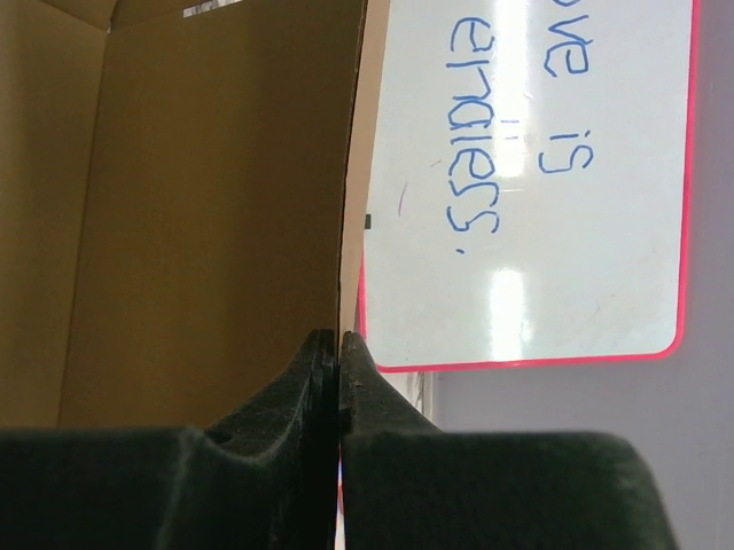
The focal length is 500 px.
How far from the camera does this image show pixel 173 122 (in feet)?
0.78

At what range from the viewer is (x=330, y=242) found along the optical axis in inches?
7.33

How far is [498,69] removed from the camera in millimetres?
423

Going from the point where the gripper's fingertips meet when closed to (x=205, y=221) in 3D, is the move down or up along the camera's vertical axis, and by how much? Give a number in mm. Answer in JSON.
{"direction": "up", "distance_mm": 44}

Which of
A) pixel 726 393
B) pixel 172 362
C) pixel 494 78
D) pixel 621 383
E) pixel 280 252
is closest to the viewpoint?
pixel 280 252

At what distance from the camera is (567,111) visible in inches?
16.99

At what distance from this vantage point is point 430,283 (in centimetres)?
44.0

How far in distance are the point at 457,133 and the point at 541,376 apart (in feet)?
0.95

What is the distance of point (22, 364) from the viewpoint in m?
0.25

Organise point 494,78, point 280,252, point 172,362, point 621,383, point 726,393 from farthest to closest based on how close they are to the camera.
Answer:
point 621,383 → point 726,393 → point 494,78 → point 172,362 → point 280,252

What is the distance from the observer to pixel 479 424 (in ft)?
1.97

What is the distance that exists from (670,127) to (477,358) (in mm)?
263

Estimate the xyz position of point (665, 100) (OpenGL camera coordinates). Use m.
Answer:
(0.260, 0.152, -0.435)

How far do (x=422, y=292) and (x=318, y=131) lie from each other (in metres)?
0.27

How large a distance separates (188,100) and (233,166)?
4.8 centimetres

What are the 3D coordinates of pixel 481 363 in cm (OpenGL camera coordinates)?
(10.3, -8.0, -45.2)

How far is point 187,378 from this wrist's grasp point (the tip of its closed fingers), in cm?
10.5

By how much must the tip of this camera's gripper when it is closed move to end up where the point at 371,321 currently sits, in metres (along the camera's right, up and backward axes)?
(0.012, -0.021, -0.291)

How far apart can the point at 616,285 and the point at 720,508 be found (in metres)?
0.23

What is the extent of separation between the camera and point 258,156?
0.21 meters

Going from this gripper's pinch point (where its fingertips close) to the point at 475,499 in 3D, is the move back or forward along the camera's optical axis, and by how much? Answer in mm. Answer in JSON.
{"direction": "back", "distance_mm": 119}

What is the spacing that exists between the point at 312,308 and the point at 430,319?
0.883 ft

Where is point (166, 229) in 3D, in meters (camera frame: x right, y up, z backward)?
(-0.095, 0.022, -0.235)

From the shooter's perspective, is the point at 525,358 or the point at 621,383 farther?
the point at 621,383

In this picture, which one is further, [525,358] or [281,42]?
[525,358]

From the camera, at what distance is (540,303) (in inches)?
17.69
